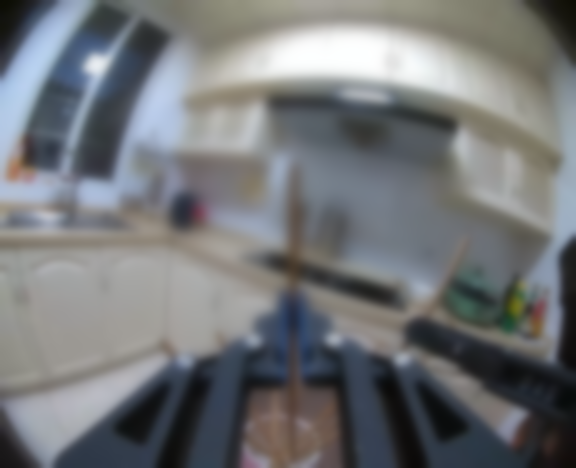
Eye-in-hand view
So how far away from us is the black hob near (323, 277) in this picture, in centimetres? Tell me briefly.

Roughly 90.6 cm from the viewpoint.

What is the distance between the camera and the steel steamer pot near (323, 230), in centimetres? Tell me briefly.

Estimated at 98.5 cm.

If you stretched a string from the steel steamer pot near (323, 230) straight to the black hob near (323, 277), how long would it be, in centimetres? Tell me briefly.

They're about 21.6 cm apart.

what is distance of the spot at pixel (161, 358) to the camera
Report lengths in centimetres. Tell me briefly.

The camera is 111.0 cm from the spot at pixel (161, 358).

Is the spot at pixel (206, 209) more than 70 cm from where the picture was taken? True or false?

true

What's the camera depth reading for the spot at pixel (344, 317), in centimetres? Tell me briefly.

About 74.1 cm.

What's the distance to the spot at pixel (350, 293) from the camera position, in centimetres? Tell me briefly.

The spot at pixel (350, 293) sits about 82.6 cm away.

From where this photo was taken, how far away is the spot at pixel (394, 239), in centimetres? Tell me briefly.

That's 114.3 cm.

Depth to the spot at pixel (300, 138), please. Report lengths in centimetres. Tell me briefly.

Roughly 127.5 cm.

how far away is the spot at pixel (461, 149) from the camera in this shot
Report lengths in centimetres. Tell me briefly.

It's 77.8 cm away.

